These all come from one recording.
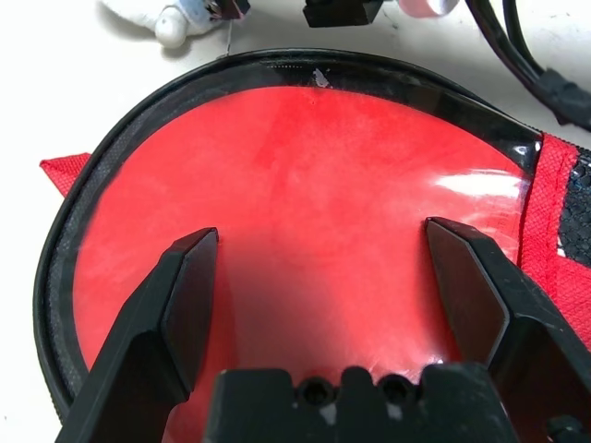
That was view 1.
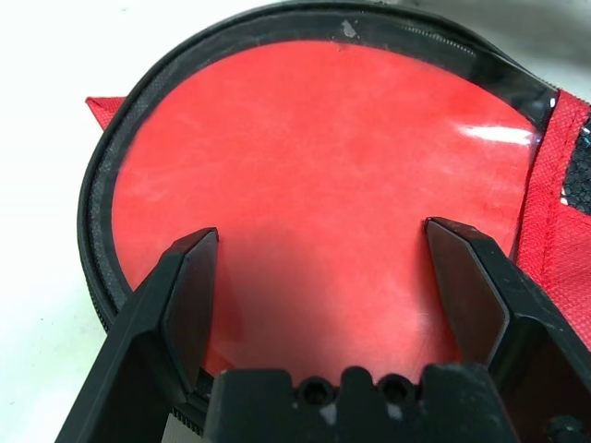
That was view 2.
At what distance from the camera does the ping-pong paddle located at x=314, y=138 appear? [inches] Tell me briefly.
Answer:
That's 5.4 inches.
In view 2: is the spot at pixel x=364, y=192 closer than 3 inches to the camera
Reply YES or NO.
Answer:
NO
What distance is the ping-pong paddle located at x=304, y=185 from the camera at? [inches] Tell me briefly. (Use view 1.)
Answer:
The ping-pong paddle located at x=304, y=185 sits about 4.5 inches away.
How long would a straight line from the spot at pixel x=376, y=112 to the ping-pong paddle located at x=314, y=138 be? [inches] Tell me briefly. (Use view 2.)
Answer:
That's roughly 1.1 inches.
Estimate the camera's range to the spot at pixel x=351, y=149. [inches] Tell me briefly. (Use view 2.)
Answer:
The camera is 5.4 inches from the spot at pixel x=351, y=149.
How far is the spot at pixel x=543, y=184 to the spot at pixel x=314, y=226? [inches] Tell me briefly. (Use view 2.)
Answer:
Estimated: 3.0 inches.
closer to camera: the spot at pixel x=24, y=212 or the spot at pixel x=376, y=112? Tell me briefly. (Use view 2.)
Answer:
I'd say the spot at pixel x=24, y=212.
